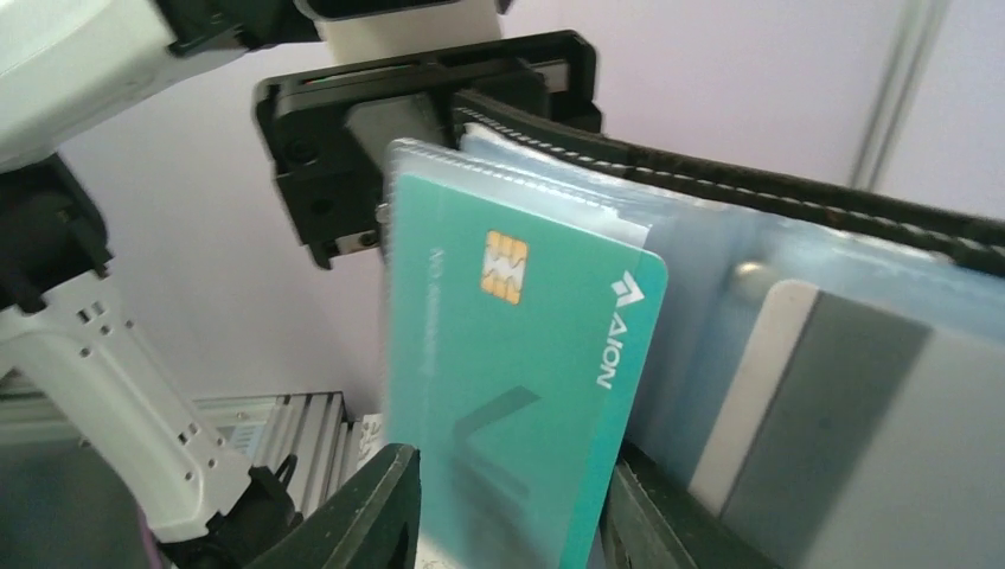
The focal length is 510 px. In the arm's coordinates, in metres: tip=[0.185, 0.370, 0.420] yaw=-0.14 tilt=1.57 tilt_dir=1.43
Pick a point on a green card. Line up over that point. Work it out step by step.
Green card: pixel (529, 296)
Where the gripper would land: (514, 470)
Gap right in the picture ≈ 0.000 m
Gap up in the picture ≈ -0.002 m
Picture right, in the arm's axes = (cos(yaw), sin(yaw)) = (cos(-0.14), sin(-0.14)) = (0.990, -0.140)
Picture up, in the arm's axes = (-sin(yaw), cos(yaw)) = (0.140, 0.990)
Move = gap right * picture right + gap up * picture up = 0.000 * (0.990, -0.140) + (-0.002) * (0.140, 0.990) = (0.000, -0.002) m
Goal = tip + move = (0.185, 0.370) + (0.000, -0.002) = (0.185, 0.368) m
Length of the move = sqrt(0.000^2 + (-0.002)^2) = 0.002 m
Lined up already (within 0.02 m)? 0.002 < 0.02, so yes
